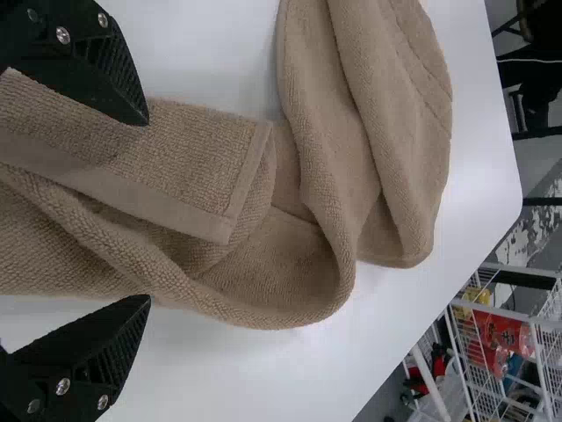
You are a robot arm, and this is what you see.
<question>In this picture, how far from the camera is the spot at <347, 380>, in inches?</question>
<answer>About 12.6 inches from the camera.</answer>
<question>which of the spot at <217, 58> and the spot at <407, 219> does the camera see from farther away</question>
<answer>The spot at <407, 219> is further away.</answer>
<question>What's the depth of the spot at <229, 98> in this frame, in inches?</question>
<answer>About 9.9 inches from the camera.</answer>
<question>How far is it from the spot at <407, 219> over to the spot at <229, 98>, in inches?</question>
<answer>They're about 7.1 inches apart.</answer>
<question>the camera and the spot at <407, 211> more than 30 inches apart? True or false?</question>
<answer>false</answer>
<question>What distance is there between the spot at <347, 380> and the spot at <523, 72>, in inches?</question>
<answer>About 74.1 inches.</answer>
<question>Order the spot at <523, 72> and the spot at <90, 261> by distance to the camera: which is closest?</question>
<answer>the spot at <90, 261></answer>
